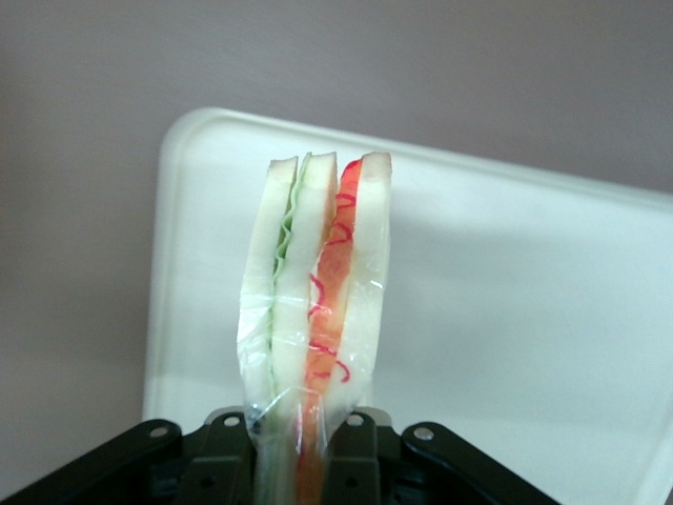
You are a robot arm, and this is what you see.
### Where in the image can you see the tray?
(506,306)

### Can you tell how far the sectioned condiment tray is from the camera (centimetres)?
not in view

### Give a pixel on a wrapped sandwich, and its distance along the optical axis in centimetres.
(314,306), 12.0 centimetres

